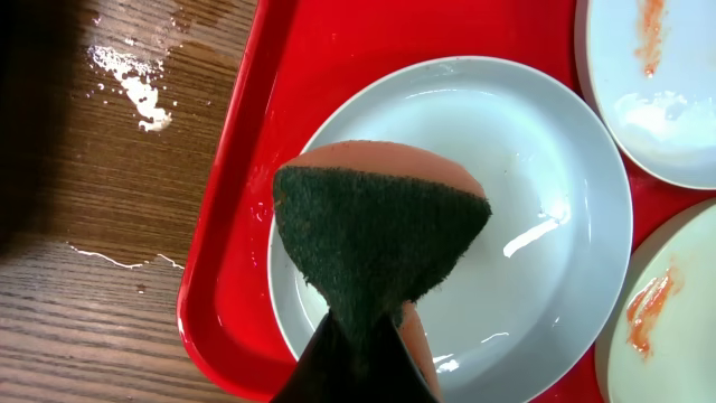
Depth reading at pixel [37, 224]? I need it in inches. No need to be exact. Answer: around 6 inches
Does pixel [577, 62] fall at a range of less than 3 inches from the camera? Return a boolean. Answer: false
whats closer to the camera pixel [417, 36] or pixel [383, 280] Answer: pixel [383, 280]
